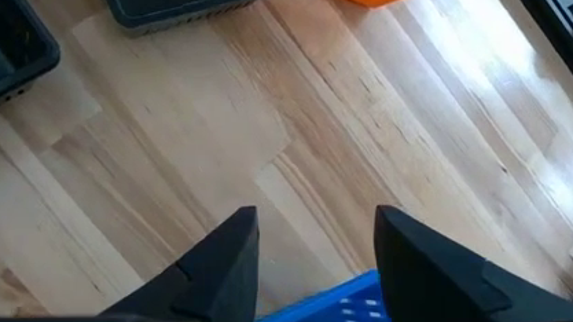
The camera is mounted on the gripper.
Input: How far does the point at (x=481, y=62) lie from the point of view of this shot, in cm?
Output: Maybe 38.8 cm.
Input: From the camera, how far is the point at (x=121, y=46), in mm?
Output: 269 mm.
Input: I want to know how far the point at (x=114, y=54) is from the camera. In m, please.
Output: Approximately 0.266 m.
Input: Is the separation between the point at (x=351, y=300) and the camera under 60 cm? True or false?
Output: True
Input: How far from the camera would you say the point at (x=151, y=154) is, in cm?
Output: Its depth is about 26.5 cm.
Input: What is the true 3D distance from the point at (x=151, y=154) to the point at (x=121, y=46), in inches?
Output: 2.7 in or so.
